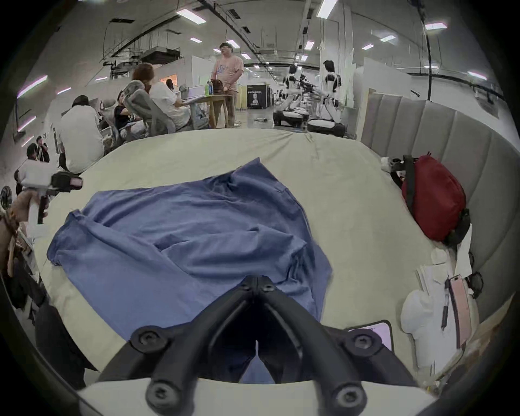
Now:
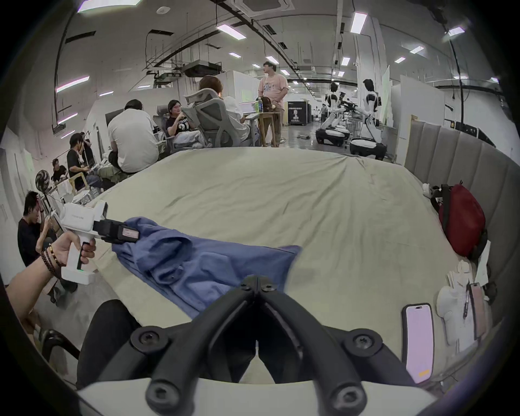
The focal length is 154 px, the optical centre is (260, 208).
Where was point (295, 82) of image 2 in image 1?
[256, 66]
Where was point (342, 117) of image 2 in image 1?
[301, 99]
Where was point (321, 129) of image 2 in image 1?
[278, 110]
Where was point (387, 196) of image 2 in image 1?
[334, 170]
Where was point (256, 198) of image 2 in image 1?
[168, 185]
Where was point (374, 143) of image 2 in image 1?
[333, 123]
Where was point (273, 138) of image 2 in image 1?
[226, 121]
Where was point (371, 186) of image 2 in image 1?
[314, 161]
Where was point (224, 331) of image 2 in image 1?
on the gripper
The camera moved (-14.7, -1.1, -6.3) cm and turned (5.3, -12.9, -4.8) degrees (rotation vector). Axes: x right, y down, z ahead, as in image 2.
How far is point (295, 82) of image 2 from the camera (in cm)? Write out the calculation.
Same point in image 1: (256, 66)
Lens distortion: too large to triangulate
Estimated depth ≈ 532.3 cm
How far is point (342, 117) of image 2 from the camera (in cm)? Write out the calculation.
Same point in image 1: (301, 99)
Lens distortion: too large to triangulate
Estimated depth ≈ 298.9 cm
